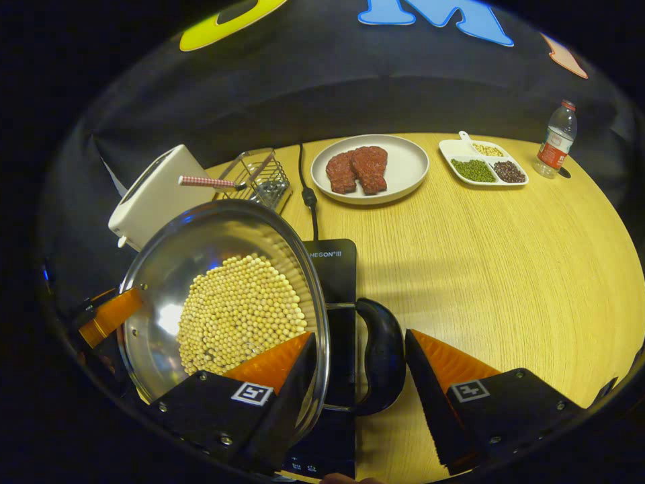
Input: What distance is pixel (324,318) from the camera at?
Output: 4.5 in
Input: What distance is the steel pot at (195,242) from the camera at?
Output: 8.8 in
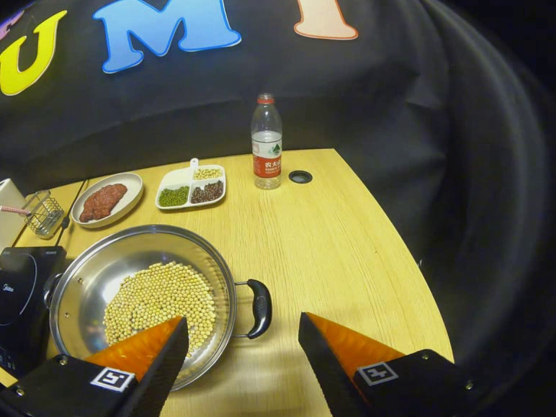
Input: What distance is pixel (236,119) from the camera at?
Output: 21.0 in
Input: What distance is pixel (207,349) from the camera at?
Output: 8.6 in
